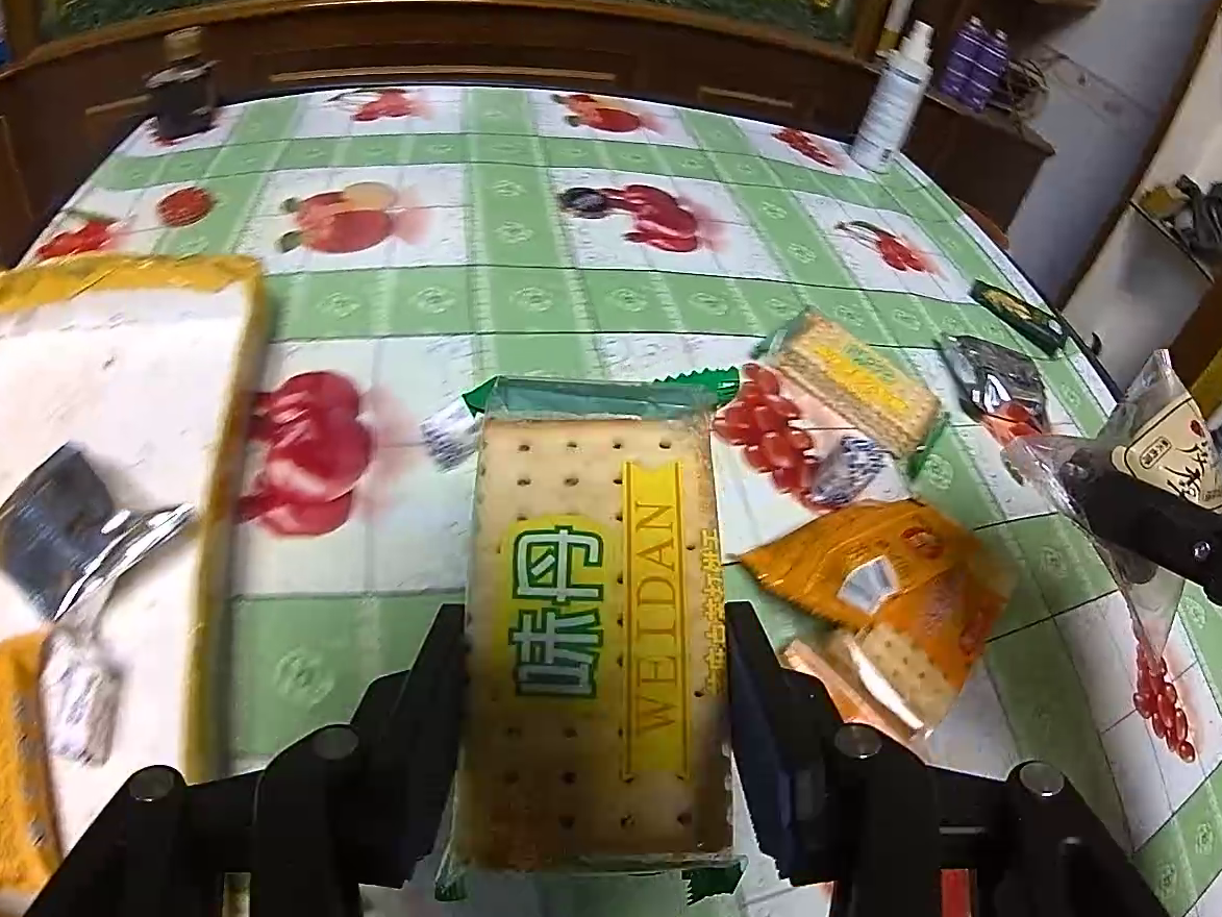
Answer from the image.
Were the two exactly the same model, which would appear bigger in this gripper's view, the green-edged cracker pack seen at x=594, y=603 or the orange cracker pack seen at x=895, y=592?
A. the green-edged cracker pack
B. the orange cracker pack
A.
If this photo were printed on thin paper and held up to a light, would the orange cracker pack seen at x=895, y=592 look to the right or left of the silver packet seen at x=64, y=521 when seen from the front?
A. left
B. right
B.
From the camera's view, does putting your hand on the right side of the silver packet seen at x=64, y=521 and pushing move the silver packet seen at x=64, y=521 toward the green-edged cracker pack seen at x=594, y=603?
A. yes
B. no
B.
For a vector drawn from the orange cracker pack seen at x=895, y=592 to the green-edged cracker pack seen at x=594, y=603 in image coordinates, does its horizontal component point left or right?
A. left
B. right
A.
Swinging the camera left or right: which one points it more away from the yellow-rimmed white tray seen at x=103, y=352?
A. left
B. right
B.
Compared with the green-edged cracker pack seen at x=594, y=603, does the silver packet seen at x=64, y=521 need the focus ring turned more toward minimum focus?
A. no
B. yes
A.
